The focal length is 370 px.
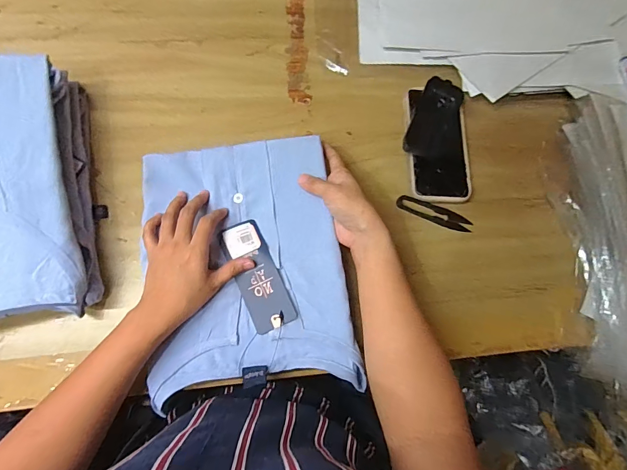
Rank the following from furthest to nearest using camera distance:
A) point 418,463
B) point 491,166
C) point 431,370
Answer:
point 491,166
point 431,370
point 418,463

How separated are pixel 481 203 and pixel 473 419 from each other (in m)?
0.500

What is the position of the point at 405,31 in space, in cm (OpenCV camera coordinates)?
(12.8, -28.7, 52.6)

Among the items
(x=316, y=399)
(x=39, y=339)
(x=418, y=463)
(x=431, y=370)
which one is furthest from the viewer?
(x=316, y=399)

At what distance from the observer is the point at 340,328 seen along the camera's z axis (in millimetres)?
383

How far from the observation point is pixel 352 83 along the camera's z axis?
504 mm

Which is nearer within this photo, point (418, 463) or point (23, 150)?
point (418, 463)

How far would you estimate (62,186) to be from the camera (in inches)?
14.37

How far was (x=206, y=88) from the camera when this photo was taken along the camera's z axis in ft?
1.582

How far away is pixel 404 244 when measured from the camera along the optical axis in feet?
1.499

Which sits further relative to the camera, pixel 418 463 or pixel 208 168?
pixel 208 168

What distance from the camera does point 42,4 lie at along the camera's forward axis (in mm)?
471

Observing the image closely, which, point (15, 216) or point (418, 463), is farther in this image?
point (15, 216)

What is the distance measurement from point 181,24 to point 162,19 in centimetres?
2.6

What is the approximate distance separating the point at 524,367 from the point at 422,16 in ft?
2.209

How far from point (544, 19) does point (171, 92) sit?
1.746ft

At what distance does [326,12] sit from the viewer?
0.524m

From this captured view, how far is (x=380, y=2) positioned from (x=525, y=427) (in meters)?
0.746

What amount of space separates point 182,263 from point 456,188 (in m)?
0.346

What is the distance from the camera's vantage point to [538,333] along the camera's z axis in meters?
0.455

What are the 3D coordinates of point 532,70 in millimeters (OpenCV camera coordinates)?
(294, -221, 507)

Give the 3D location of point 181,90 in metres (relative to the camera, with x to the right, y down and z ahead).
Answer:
(-0.173, -0.189, 0.478)

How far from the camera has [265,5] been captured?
51.4 centimetres
